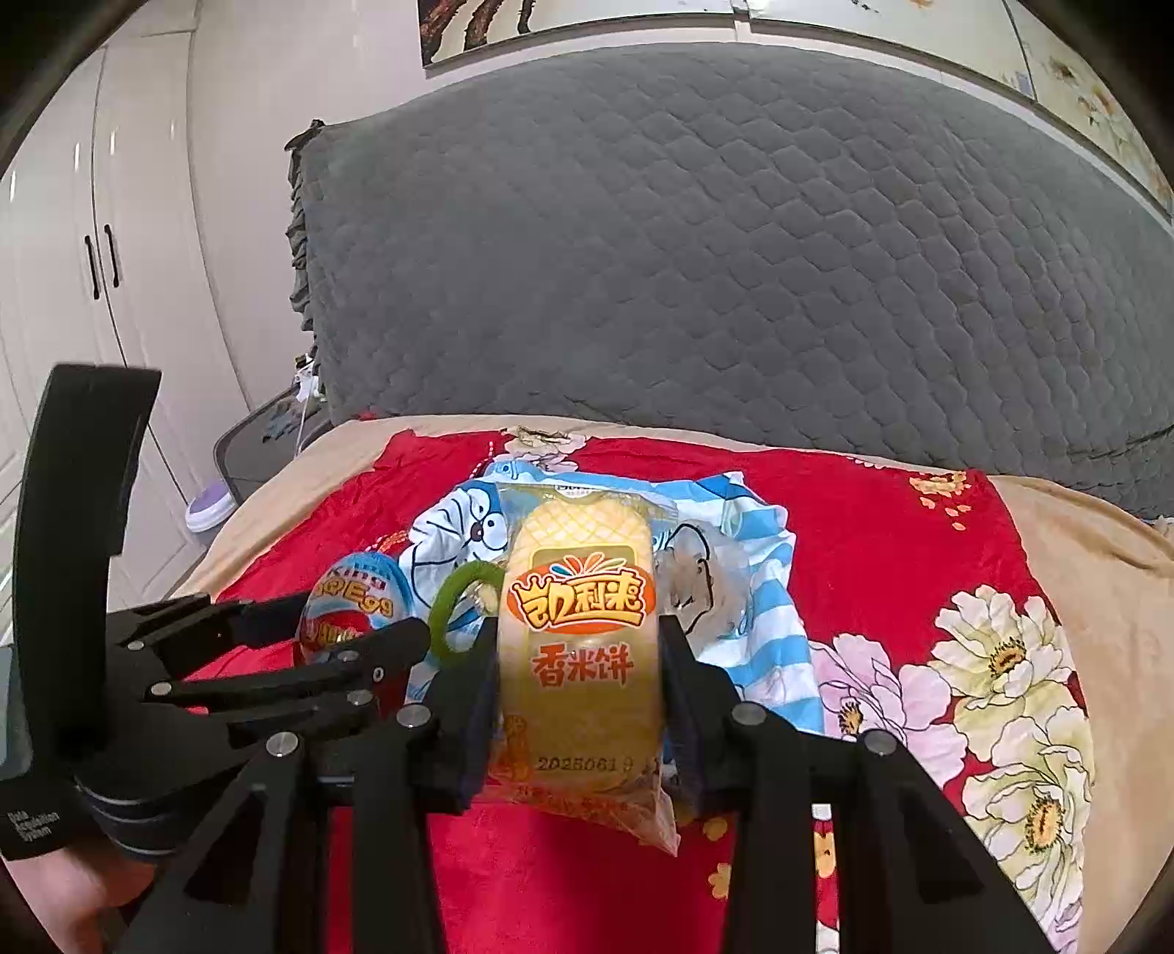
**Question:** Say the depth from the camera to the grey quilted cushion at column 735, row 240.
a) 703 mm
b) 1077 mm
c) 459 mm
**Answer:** c

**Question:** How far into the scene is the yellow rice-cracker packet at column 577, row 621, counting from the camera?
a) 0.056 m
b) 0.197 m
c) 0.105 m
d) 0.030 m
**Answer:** c

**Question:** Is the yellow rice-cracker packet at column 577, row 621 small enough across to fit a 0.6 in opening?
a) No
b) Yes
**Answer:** a

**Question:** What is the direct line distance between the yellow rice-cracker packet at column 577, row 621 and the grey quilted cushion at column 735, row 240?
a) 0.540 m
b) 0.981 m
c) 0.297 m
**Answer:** a

